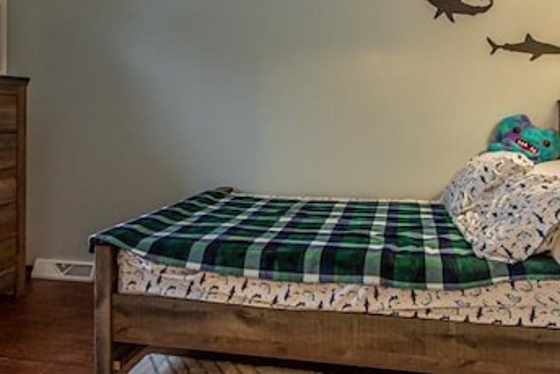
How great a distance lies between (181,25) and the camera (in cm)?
409

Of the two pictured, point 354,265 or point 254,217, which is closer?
point 354,265

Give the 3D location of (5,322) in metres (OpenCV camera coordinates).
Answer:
(-1.51, 0.75, 3.41)

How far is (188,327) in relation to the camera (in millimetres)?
2351

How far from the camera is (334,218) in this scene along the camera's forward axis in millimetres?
3055

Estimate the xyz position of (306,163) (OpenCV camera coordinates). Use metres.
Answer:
(0.17, -0.15, 3.98)

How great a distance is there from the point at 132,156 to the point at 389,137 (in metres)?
1.71

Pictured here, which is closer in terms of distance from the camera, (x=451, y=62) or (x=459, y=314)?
(x=459, y=314)

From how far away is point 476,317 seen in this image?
2139mm

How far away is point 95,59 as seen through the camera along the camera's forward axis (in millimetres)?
4218

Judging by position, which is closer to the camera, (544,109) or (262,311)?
(262,311)

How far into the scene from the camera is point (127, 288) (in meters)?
2.41

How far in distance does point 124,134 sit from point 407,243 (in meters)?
2.42

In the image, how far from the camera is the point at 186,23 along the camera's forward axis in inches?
161

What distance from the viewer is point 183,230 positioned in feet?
8.60

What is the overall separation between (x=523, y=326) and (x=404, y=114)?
76.8 inches

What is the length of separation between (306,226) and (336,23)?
1610mm

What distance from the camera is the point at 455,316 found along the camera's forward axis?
2.16 m

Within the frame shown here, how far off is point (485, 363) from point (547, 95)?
2091 mm

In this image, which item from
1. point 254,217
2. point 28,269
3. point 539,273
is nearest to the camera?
point 539,273

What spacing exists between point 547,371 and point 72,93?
11.2ft

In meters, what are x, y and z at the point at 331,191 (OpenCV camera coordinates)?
(0.32, 0.03, 3.96)

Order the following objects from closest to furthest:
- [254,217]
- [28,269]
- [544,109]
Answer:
[254,217], [544,109], [28,269]
